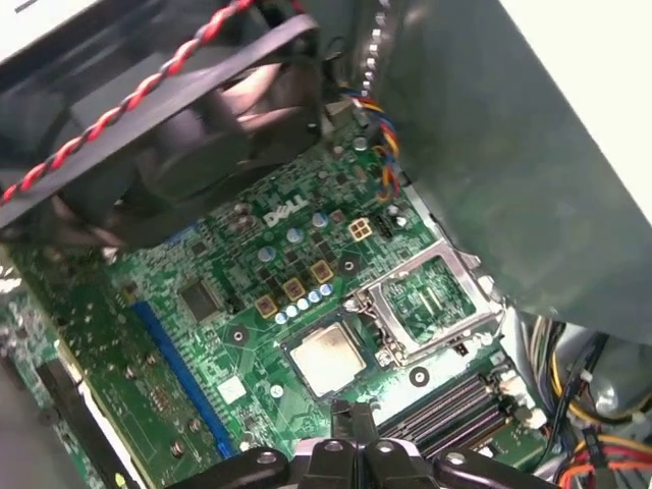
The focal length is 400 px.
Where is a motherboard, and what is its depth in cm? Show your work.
Position in the image: (214, 343)
Endpoints: (62, 432), (476, 282)
Size in the image = sqrt((476 - 62)**2 + (432 - 282)**2) = 440 px
Actual size ~ 24.5 cm
Distance = focal length * actual size / size in the image = 400 * 24.5 / 440 = 22.3 cm
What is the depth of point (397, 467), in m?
0.101
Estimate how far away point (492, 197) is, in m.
0.154
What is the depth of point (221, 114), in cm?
12.5
